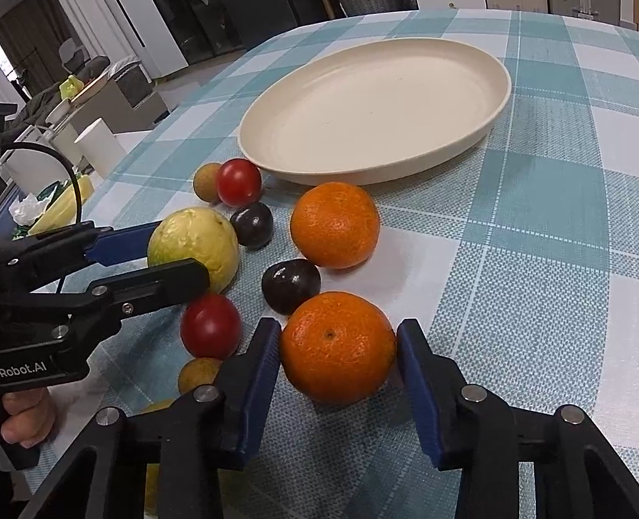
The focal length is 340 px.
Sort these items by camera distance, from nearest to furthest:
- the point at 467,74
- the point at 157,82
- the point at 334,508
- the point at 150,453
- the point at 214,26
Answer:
the point at 150,453 < the point at 334,508 < the point at 467,74 < the point at 214,26 < the point at 157,82

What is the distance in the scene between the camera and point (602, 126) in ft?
0.52

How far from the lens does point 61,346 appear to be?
9.3 cm

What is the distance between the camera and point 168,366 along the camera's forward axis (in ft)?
0.54

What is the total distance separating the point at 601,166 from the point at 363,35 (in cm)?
37.0

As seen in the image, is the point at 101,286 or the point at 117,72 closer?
the point at 101,286

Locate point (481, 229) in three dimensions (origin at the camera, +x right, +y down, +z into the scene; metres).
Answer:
(0.078, -0.014, 0.150)

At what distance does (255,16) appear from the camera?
199.0cm

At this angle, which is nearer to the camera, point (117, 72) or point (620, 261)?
point (620, 261)

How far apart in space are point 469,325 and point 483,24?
412mm

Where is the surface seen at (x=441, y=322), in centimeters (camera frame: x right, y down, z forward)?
(5.0, 2.6, 13.1)

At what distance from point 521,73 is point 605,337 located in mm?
240

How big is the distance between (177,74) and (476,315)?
391.2cm

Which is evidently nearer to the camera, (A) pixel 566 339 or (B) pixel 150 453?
(B) pixel 150 453

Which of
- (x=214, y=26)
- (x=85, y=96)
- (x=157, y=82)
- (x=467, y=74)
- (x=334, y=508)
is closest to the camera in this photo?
(x=334, y=508)

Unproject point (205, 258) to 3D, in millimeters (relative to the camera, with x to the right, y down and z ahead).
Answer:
(-54, 0, 154)

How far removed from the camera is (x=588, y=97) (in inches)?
7.13

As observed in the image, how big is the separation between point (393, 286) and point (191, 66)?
3718 millimetres

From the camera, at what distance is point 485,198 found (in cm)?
16.0

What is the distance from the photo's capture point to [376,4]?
1.68 meters

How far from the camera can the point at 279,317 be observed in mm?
158

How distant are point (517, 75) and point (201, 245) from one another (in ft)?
0.92

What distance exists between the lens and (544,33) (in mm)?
272
